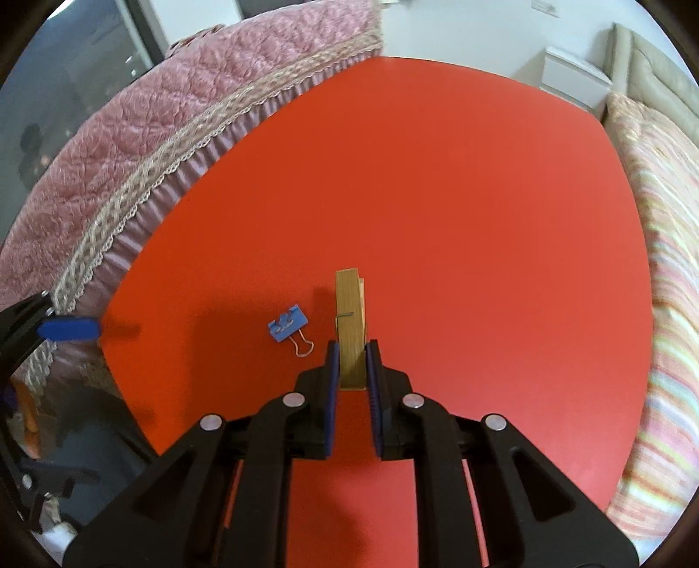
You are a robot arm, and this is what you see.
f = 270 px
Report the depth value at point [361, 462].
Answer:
Along the camera's viewing axis, point [361, 462] is 5.1 in out.
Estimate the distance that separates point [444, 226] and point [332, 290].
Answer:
Straight-line distance, point [444, 226] to point [332, 290]: 3.8 in.
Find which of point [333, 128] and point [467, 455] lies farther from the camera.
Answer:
Between point [333, 128] and point [467, 455], the greater distance from the camera belongs to point [333, 128].
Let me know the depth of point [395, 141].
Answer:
The camera is separated from point [395, 141] by 10.1 in.
